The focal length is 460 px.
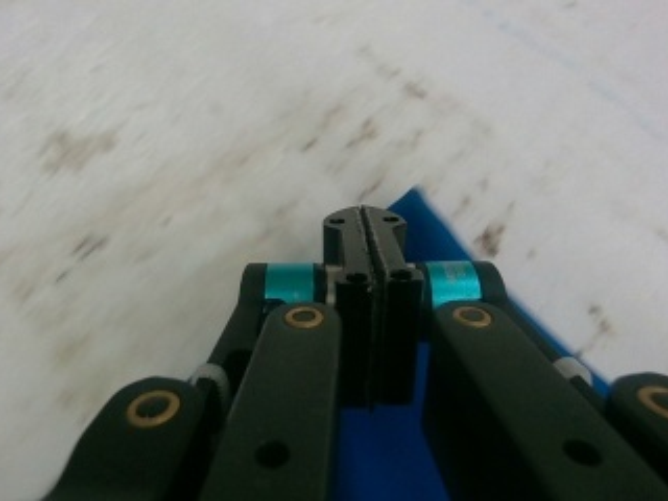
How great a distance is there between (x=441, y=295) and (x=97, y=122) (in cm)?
11.0

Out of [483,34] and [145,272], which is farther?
[483,34]

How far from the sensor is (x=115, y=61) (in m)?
0.14

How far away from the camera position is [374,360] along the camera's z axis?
0.08 m

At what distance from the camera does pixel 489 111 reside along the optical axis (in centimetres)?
13.2

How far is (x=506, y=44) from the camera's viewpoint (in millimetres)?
140

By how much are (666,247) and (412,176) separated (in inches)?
2.63

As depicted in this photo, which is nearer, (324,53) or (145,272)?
(145,272)

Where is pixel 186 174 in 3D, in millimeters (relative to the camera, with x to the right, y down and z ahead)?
(-41, -21, 124)

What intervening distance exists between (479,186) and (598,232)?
0.03 meters

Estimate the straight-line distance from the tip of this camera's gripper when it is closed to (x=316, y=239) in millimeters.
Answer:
13

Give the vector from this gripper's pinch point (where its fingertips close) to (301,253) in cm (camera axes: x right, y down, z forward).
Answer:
(-1.2, -0.6, 0.2)

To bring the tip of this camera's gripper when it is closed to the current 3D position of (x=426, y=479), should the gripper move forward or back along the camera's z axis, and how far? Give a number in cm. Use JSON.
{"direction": "back", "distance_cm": 2.8}

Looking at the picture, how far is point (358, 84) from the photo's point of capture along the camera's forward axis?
0.14 metres

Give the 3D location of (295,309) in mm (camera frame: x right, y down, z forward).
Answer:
(-6, 10, 75)

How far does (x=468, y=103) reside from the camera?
133mm

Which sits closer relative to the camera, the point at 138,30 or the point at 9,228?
the point at 9,228

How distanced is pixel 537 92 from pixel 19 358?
0.16m

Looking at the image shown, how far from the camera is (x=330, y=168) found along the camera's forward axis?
125mm

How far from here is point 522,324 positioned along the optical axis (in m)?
0.08

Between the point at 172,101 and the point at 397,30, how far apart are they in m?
0.07

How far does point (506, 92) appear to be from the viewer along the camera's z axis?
134 mm

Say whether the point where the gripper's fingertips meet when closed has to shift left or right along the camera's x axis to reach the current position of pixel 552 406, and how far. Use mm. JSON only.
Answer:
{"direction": "right", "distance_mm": 23}

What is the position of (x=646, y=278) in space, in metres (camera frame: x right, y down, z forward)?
(0.078, 0.007, 0.116)
